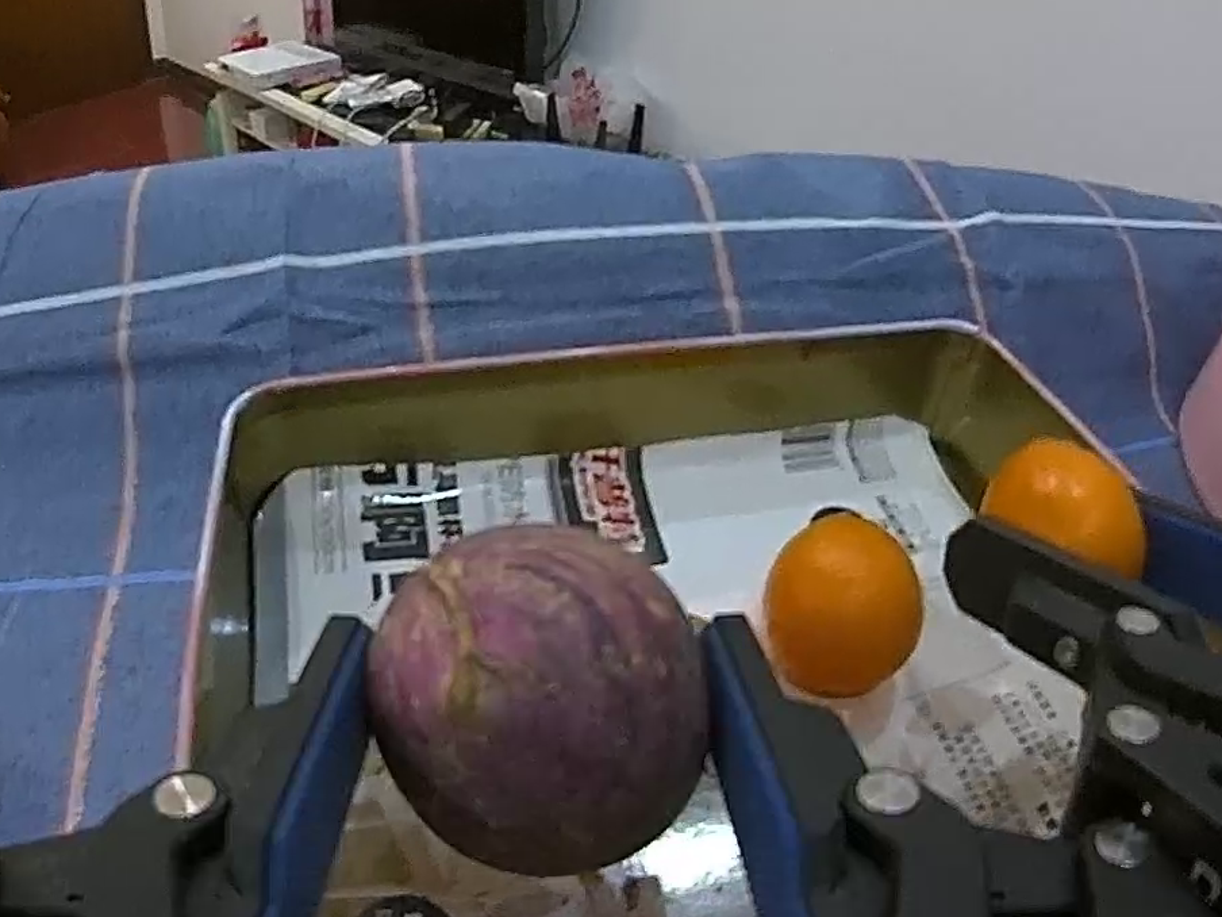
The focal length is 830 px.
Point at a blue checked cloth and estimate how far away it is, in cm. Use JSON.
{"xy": [16, 367], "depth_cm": 21.6}
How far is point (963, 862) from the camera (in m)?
0.061
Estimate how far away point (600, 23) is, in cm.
140.6
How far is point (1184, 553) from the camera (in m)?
0.120
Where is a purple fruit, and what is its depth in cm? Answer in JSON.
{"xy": [538, 699], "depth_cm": 9.0}
